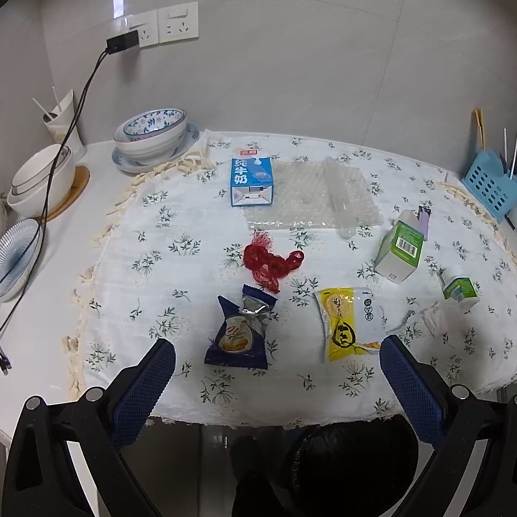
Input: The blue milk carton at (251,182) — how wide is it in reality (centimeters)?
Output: 6.4 centimeters
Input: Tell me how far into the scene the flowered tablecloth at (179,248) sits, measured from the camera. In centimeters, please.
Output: 34.1 centimeters
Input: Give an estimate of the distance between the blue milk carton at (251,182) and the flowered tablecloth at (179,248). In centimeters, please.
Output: 14.1 centimeters
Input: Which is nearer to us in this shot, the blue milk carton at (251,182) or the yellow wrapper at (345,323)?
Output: the yellow wrapper
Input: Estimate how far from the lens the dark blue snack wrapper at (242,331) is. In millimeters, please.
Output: 272 millimeters
